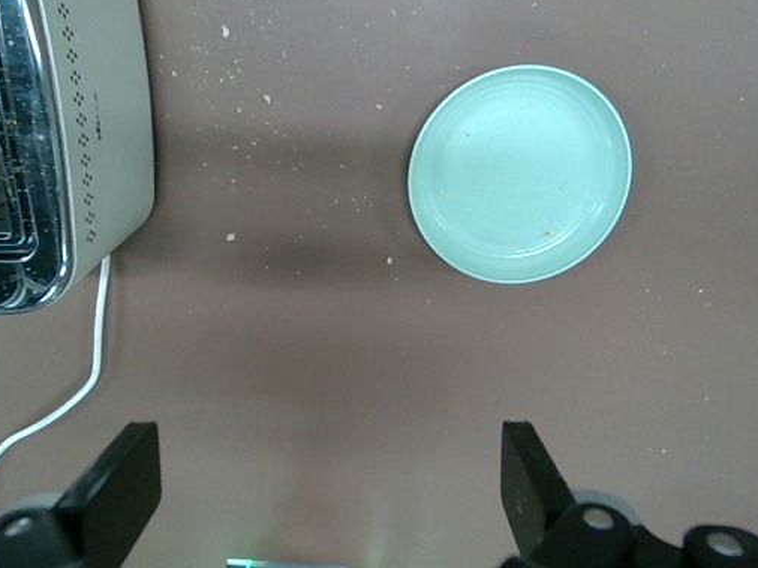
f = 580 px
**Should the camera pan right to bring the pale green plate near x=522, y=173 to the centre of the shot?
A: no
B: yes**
B: yes

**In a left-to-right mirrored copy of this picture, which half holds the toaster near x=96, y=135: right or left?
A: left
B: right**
B: right

